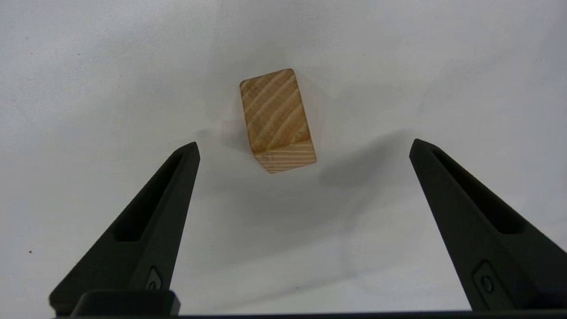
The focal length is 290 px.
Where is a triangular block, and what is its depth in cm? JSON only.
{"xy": [277, 119], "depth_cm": 11.7}
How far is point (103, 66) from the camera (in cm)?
12.1
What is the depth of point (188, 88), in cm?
12.7
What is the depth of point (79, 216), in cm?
15.8
